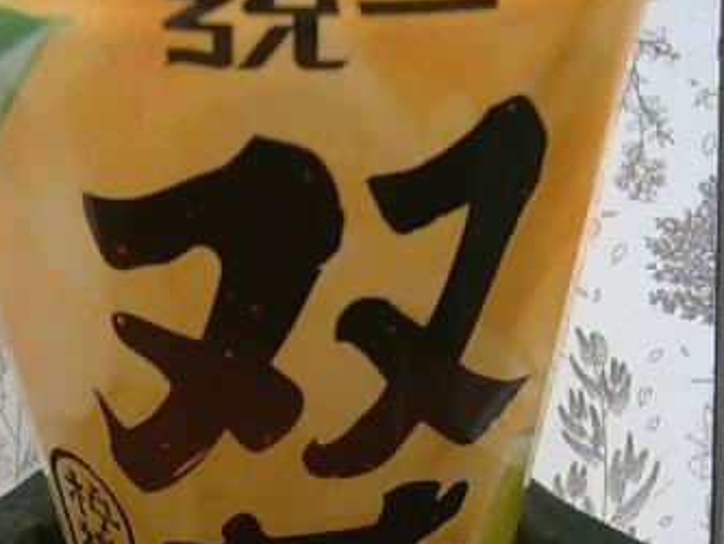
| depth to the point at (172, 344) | 59 millimetres |
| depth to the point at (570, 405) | 323 millimetres |
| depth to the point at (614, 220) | 333 millimetres |
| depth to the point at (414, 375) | 62 millimetres |
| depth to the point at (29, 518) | 92 millimetres |
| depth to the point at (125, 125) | 51 millimetres |
